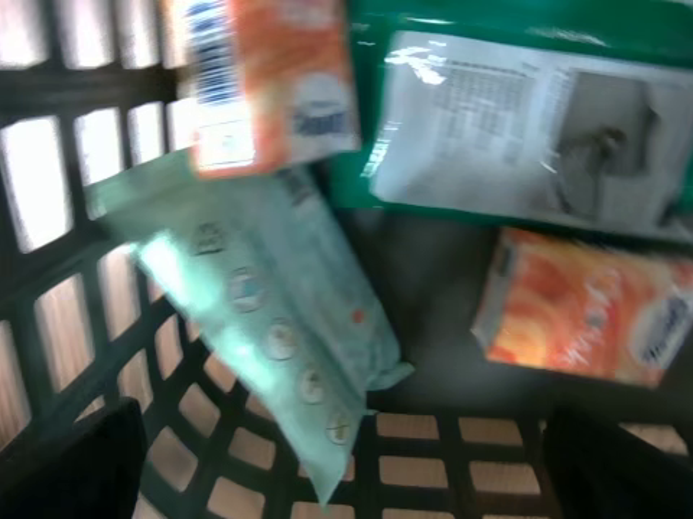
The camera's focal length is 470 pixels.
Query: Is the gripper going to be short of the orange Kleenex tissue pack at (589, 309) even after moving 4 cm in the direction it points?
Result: yes
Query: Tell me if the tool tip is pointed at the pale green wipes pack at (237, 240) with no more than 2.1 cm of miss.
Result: no
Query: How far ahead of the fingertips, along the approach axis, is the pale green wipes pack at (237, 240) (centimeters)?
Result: approximately 5.7 cm
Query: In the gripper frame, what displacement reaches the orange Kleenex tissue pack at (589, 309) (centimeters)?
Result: right by 9.4 cm, then down by 2.1 cm, then forward by 7.9 cm
